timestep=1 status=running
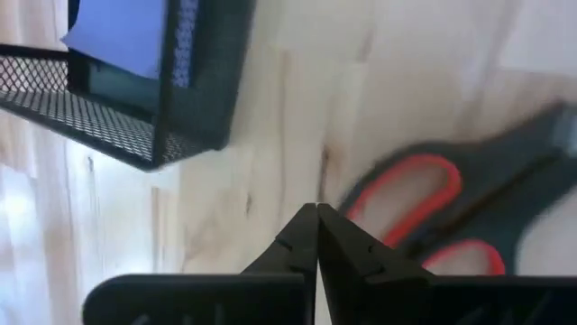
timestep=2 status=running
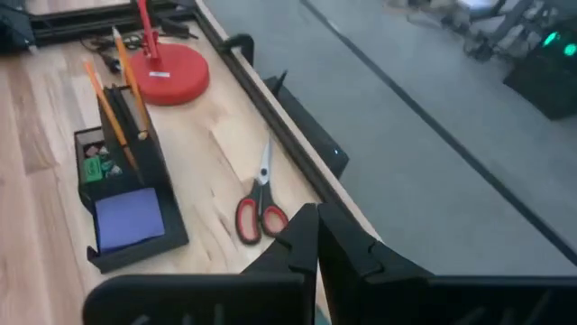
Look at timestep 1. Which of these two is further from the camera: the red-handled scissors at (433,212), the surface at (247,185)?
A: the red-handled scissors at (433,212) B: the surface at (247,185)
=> B
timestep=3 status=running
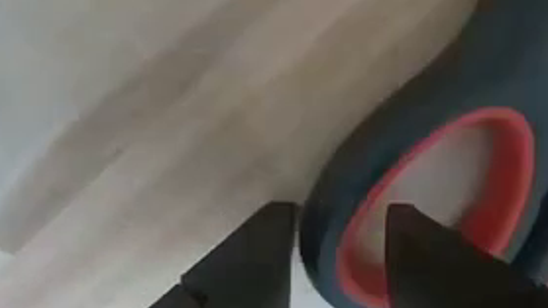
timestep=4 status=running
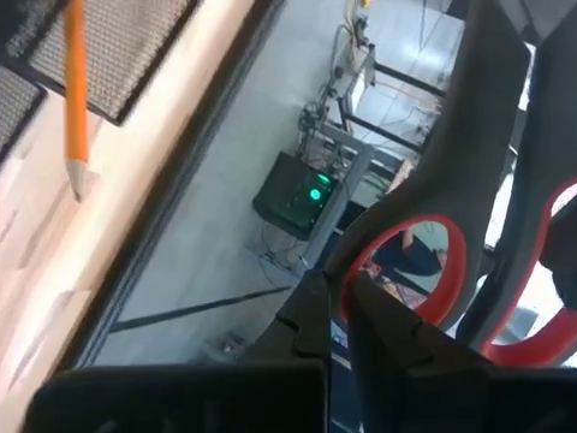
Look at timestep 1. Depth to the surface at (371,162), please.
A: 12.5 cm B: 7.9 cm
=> A
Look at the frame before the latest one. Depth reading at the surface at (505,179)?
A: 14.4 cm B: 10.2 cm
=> B
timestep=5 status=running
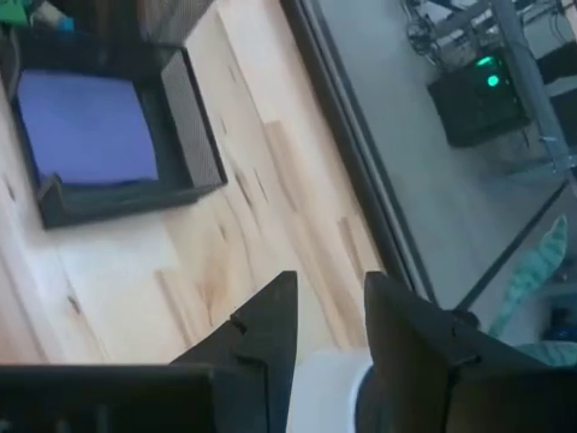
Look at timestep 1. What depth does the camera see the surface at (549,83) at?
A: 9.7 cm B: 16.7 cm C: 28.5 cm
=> A
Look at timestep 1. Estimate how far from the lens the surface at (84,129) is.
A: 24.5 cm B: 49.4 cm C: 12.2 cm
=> C
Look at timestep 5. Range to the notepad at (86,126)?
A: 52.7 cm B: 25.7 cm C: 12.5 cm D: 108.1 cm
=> B
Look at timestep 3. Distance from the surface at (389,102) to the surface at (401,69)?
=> 0.5 cm.
